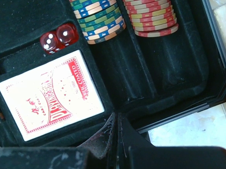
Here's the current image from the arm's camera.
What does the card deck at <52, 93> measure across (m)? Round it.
Approximately 0.09 metres
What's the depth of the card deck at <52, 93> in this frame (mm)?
Approximately 165 millimetres
